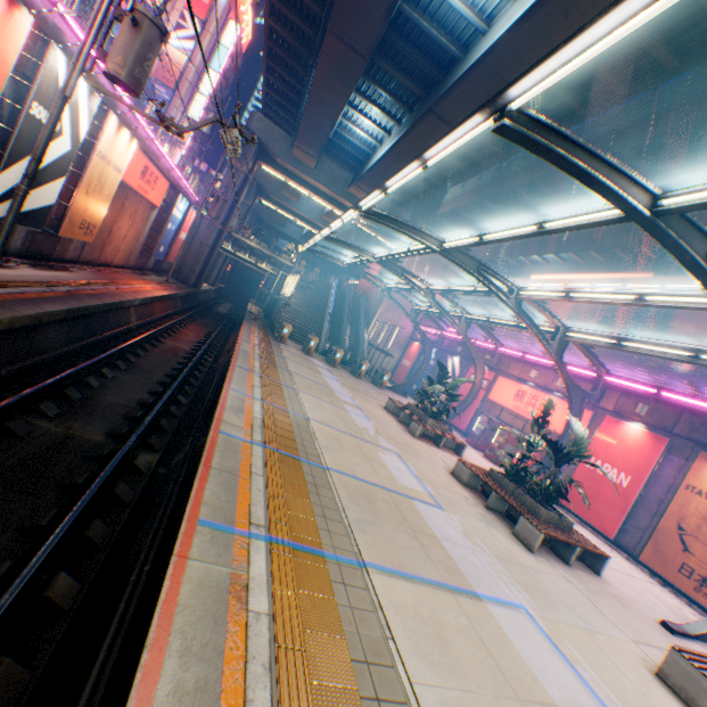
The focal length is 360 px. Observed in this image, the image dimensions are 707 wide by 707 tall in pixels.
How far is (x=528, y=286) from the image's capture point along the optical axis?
3366 cm

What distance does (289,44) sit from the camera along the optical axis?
816 inches

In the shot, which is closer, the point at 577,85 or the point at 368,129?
the point at 577,85

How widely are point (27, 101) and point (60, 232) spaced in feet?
15.0

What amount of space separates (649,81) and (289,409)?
1679cm

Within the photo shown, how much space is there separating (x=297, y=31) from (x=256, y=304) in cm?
3722

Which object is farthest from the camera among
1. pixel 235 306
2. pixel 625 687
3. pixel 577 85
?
pixel 235 306

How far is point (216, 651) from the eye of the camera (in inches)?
120

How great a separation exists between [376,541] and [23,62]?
42.9 feet

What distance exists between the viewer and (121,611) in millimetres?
3796

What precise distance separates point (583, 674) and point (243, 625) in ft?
16.6

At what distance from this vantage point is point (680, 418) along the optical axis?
13.4 metres

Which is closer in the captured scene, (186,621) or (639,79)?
(186,621)

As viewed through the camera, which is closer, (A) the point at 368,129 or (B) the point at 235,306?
(A) the point at 368,129

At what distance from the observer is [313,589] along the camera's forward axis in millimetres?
4246

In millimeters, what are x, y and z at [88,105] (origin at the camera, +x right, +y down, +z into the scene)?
(-7538, -7054, 10456)

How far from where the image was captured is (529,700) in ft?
13.6

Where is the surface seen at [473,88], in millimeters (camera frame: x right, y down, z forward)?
(4868, -10781, 14875)

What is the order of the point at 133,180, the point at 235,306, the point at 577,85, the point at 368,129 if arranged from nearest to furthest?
the point at 577,85 → the point at 133,180 → the point at 368,129 → the point at 235,306

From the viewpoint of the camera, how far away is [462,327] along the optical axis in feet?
70.5

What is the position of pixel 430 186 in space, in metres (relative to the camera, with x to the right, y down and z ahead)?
(6.03, -12.99, 28.37)

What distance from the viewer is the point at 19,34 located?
747 centimetres

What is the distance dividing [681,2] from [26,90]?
1789 centimetres
